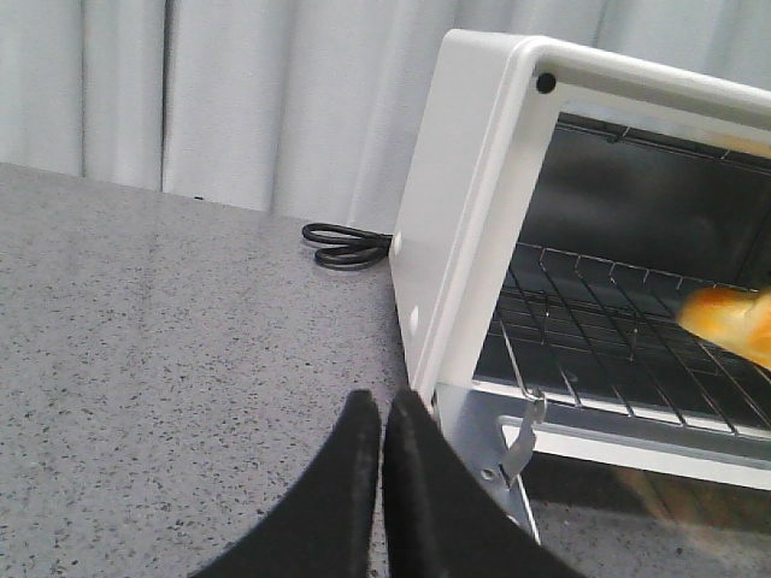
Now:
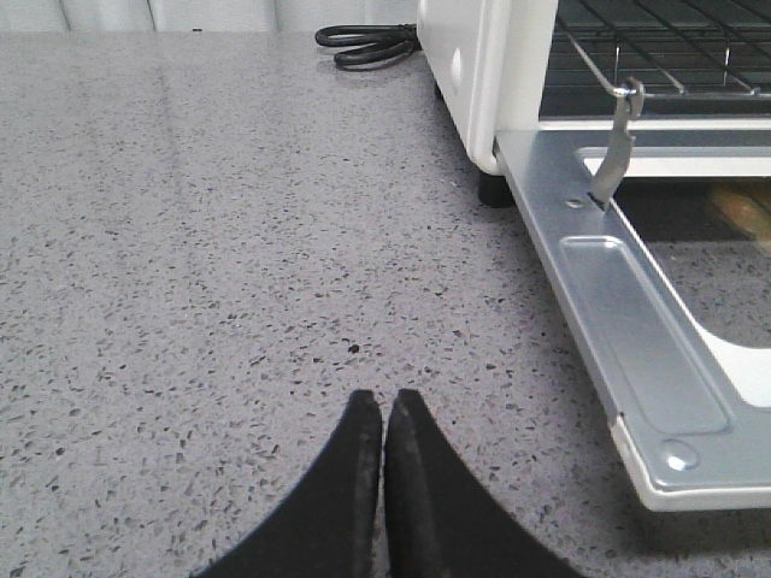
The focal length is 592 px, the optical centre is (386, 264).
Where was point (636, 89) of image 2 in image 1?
[542, 398]
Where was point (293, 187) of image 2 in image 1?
[257, 386]
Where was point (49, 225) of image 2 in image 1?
[31, 393]
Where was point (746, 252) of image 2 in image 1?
[627, 525]
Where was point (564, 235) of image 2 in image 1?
hidden
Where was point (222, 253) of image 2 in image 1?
[182, 449]
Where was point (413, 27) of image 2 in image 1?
[387, 241]
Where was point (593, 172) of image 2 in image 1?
[508, 443]
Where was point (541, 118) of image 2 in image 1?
[475, 377]
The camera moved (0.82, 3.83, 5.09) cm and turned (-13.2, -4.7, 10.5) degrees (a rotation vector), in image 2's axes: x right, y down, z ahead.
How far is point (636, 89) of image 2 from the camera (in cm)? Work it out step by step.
Same point in image 1: (542, 398)
Lens distortion: small
Corrected for the turn = (542, 398) rotated by (13.2, 4.7, -10.5) degrees = (601, 227)
Shift in y = 227 − 89 = 138 px
Pixels from centre = 227 − 264 = -37 px
Depth = (focal length × move down − pixels from centre × move ahead) ÷ shift = (592 × 3.83 − (-37) × 5.09) ÷ 138 = (2267.36 − (-188.33)) ÷ 138 = 2455.69 ÷ 138 = 17.8 cm
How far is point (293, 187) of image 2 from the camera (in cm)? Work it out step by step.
Same point in image 1: (257, 386)
Lens distortion: small
Corrected for the turn = (257, 386) rotated by (13.2, 4.7, -10.5) degrees = (321, 264)
Shift in y = 264 − 187 = 77 px
Pixels from centre = 264 − 264 = 0 px
Depth = (focal length × move down − pixels from centre × move ahead) ÷ shift = (592 × 3.83 − 0 × 5.09) ÷ 77 = (2267.36 − 0) ÷ 77 = 2267.36 ÷ 77 = 29.4 cm
